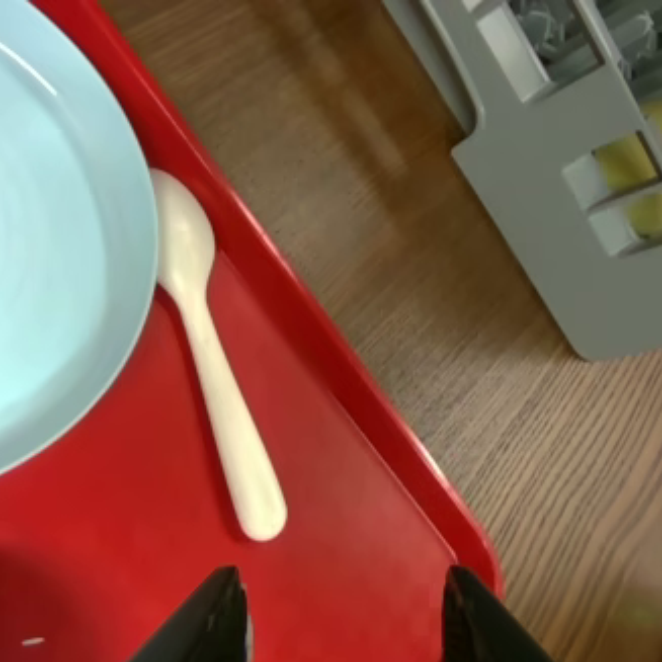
Query: The white spoon near <183, 221> sits on which side of the fingers, left or right?
Result: left
Query: How far forward, along the gripper's axis, is the white spoon near <183, 221> from the tips of the jaws? (in cm)
Result: 19.0 centimeters
Query: Up or down from the gripper's aim in the wrist cam: how far to the white spoon near <183, 221>? (in cm)
Result: 0.9 centimeters up
